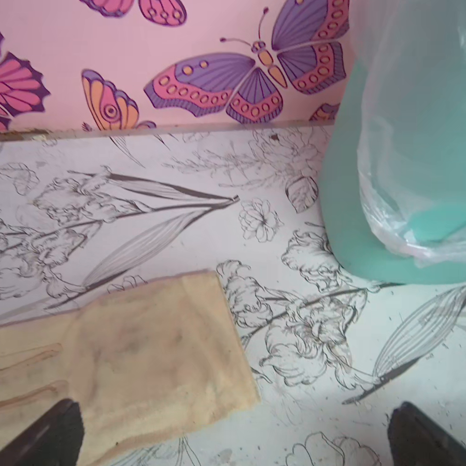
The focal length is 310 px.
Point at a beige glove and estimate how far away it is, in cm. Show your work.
Position in the image: (114, 363)
Opposite edges: (70, 311), (119, 456)
Span in the image = √((119 − 70)² + (456 − 311)²) = 153 px
Real span ≈ 12.7 cm
Distance from the camera = focal length × real span ÷ span in the image = 310 × 12.7 ÷ 153 = 25.7 cm
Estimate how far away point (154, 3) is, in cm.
38.1
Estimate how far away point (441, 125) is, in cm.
17.7
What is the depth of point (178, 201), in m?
0.403
